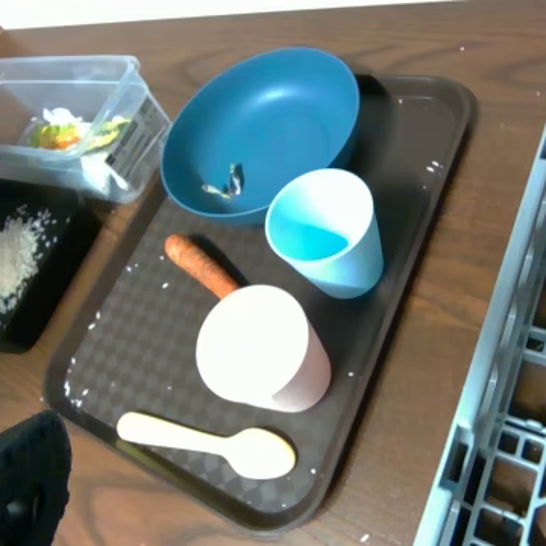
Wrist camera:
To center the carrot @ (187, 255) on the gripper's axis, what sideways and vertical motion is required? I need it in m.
0.105 metres left and 0.101 metres down
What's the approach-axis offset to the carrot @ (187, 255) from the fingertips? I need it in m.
approximately 0.337 metres
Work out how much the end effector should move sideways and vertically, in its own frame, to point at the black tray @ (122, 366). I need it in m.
0.165 metres left and 0.192 metres down
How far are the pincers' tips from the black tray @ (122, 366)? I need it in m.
approximately 0.389 metres
